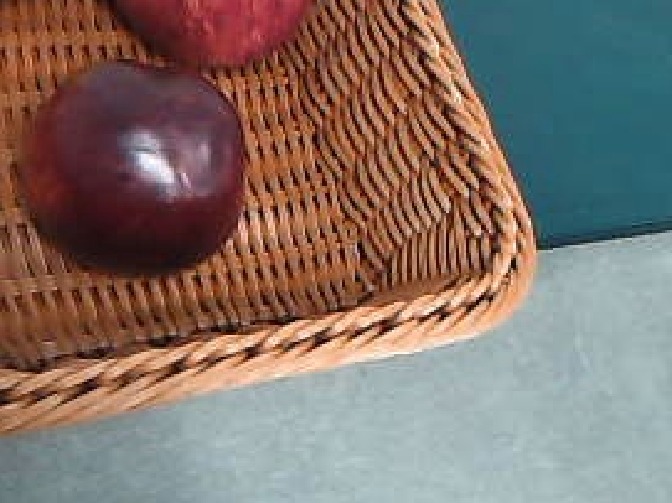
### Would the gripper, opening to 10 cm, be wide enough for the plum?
yes

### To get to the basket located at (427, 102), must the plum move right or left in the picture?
right

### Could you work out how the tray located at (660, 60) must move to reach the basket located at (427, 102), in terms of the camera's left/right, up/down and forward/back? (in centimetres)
9 cm to the left, 5 cm down, 13 cm back

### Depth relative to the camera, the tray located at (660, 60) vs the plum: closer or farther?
farther

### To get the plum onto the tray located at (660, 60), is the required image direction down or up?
up

